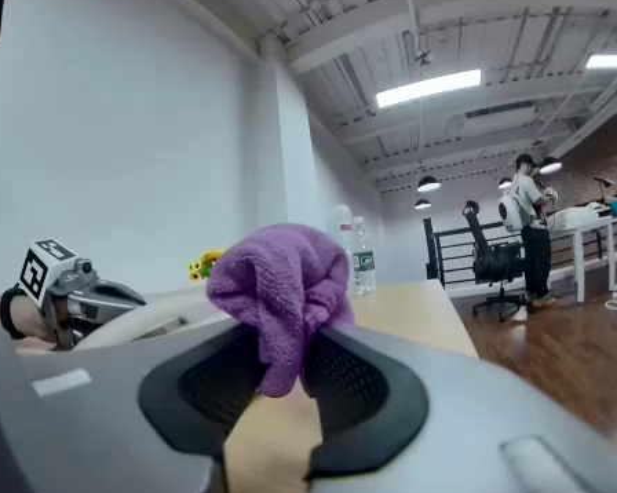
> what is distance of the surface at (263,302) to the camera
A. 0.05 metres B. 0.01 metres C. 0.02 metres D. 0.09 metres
D
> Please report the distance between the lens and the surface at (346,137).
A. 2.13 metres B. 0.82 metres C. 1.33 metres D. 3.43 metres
D
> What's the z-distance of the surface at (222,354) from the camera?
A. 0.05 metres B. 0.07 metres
B
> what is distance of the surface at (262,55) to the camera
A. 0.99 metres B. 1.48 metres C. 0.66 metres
B
